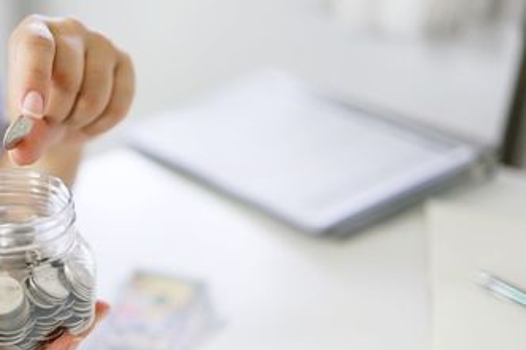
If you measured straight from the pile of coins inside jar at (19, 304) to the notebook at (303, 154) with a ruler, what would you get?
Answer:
42.3 centimetres
